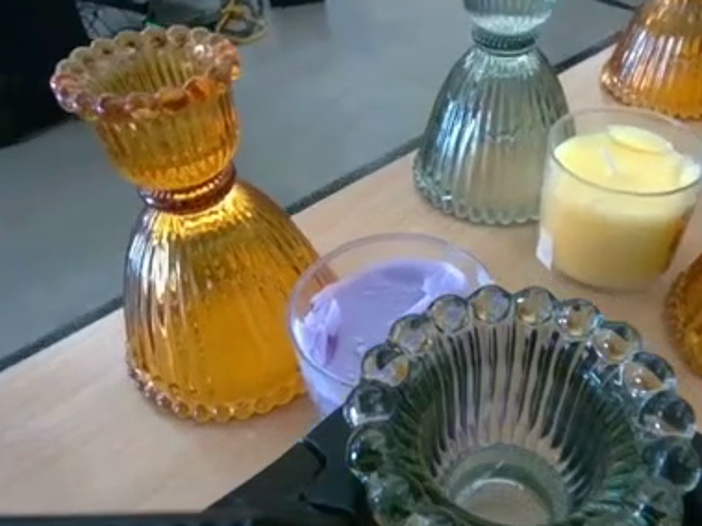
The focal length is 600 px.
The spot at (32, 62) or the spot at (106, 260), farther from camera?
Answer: the spot at (32, 62)
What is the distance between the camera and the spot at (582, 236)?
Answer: 0.20 metres
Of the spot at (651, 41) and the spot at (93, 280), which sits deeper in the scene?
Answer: the spot at (93, 280)
